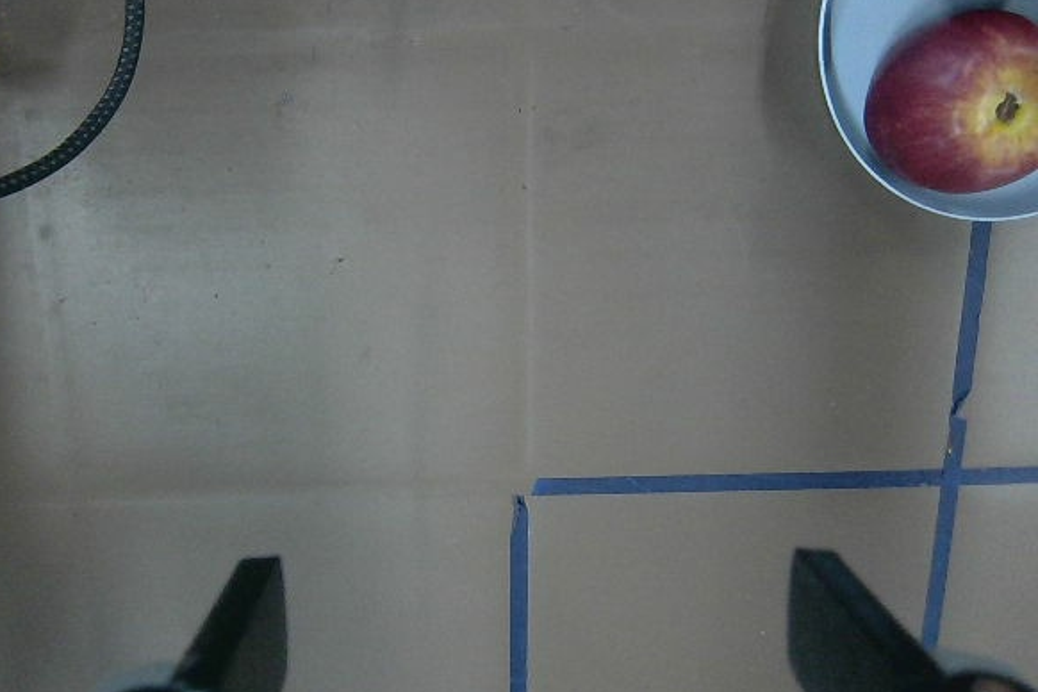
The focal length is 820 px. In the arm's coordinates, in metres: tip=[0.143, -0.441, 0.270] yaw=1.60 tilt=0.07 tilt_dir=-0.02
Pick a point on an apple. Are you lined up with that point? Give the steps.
Apple: pixel (953, 95)
Going straight down, the gripper lands at: (497, 304)
Offset right in the picture ~ 0.189 m
Offset up in the picture ~ 0.100 m
Picture right, in the arm's axes = (cos(yaw), sin(yaw)) = (cos(1.60), sin(1.60)) = (-0.029, 1.000)
Picture up, in the arm's axes = (-sin(yaw), cos(yaw)) = (-1.000, -0.029)
Move = offset right * picture right + offset up * picture up = 0.189 * (-0.029, 1.000) + 0.100 * (-1.000, -0.029) = (-0.105, 0.186) m
Target = tip + move = (0.143, -0.441) + (-0.105, 0.186) = (0.038, -0.255) m
Distance to move = sqrt((-0.105)**2 + 0.186**2) = 0.214 m
Lined up (within 0.02 m)? 0.214 >= 0.02, so no
